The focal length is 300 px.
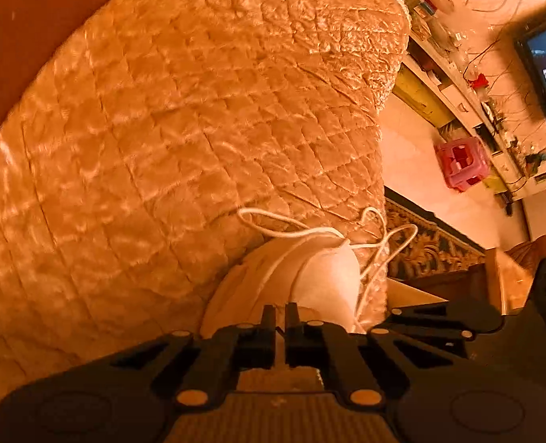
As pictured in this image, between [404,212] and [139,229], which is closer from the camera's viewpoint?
[139,229]

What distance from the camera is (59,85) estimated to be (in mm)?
215

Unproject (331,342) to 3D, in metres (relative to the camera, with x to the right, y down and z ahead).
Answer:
(0.018, 0.036, 0.083)

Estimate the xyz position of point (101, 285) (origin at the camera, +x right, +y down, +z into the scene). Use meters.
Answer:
(-0.133, 0.047, 0.198)

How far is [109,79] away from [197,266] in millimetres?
217

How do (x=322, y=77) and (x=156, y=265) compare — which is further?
(x=322, y=77)

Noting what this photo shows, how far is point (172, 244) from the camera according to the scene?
239mm

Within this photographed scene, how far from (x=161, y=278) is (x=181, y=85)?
210 millimetres

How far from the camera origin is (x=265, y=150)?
0.326 meters

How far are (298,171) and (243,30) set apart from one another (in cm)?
25.2

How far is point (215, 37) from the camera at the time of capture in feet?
1.140

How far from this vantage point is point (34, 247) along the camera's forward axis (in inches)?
6.95

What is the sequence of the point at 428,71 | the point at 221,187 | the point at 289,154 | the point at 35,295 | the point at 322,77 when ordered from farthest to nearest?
the point at 428,71 → the point at 322,77 → the point at 289,154 → the point at 221,187 → the point at 35,295

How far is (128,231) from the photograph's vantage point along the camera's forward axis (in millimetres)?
223

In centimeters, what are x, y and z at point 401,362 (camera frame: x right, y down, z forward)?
(3.4, 3.7, 6.6)

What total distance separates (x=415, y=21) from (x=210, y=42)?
136.8 centimetres

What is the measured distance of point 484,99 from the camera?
1.633m

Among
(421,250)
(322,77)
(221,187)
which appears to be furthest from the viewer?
(421,250)

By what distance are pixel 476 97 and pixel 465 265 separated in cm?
114.8

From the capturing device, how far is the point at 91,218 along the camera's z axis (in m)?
0.209

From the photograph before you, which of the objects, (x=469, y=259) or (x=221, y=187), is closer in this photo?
(x=221, y=187)

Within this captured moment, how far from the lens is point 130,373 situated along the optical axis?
61mm

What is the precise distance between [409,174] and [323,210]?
1213 mm
